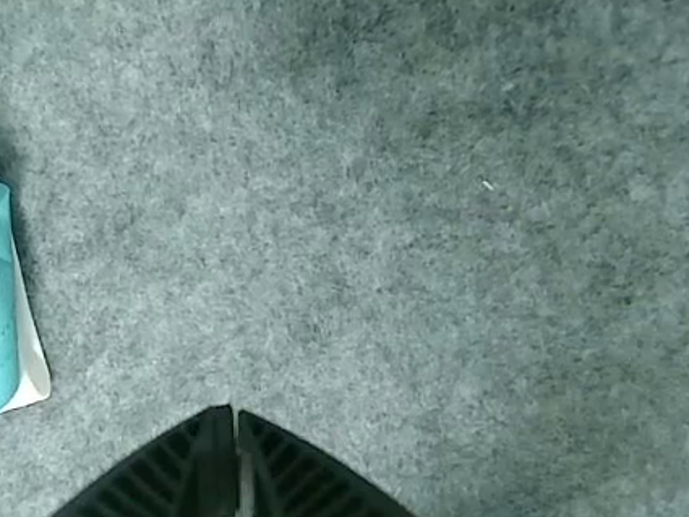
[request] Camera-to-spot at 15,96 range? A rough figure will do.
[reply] 20 cm.
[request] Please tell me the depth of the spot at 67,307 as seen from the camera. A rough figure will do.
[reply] 22 cm.
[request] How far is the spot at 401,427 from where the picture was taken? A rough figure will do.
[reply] 23 cm.
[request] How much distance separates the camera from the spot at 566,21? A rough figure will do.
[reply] 21 cm.
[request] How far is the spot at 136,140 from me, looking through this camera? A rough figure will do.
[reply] 21 cm.
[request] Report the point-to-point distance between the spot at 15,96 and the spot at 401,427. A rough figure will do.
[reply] 15 cm.
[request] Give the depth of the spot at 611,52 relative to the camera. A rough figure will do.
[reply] 21 cm.
